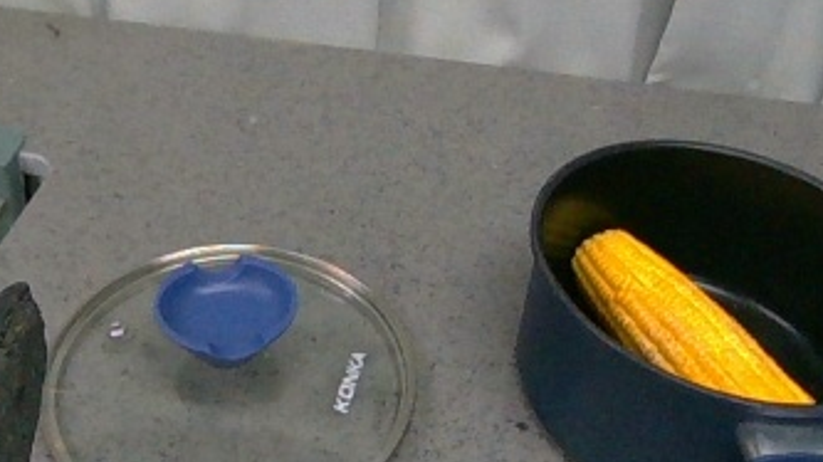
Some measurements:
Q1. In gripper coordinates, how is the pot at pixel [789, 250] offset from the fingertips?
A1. right 202 mm, down 221 mm, forward 311 mm

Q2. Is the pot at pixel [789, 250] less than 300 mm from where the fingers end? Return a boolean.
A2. false

